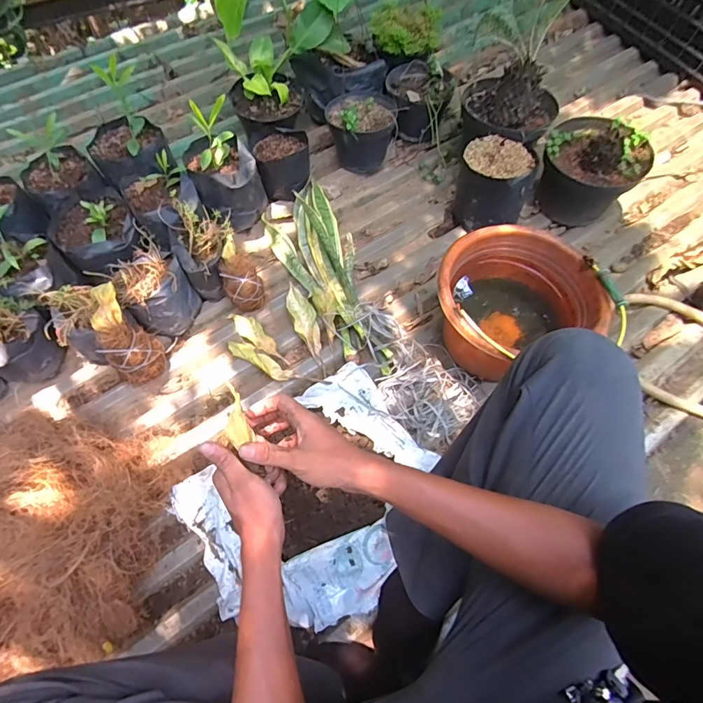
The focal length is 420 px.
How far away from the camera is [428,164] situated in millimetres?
1122

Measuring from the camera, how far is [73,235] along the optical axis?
834 mm

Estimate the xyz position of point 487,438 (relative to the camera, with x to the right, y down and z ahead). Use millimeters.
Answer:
(155, 99, 484)

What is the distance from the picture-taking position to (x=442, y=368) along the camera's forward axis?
0.824 m

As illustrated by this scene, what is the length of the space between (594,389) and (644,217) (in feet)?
2.966

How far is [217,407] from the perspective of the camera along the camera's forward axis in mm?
818

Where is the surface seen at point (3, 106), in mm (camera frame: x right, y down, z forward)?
(-963, -676, 1169)

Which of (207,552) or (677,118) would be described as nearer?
(207,552)

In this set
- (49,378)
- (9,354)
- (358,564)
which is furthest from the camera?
(49,378)

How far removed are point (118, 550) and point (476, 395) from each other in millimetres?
642

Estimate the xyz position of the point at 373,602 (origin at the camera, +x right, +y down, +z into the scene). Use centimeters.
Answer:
(3.1, 35.3, 58.5)

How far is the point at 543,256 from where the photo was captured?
0.798 m

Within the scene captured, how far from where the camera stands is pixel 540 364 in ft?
1.452

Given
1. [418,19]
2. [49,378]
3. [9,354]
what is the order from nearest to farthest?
[9,354]
[49,378]
[418,19]

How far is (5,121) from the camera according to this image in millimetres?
1158

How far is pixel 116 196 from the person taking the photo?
0.865m

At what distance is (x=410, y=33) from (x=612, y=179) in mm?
617

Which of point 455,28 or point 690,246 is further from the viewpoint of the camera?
point 455,28

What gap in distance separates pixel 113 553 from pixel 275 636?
1.151 feet

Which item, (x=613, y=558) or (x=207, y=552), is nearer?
(x=613, y=558)

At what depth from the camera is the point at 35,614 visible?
544 mm

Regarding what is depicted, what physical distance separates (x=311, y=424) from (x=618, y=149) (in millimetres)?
941

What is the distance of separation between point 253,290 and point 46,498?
0.489 metres
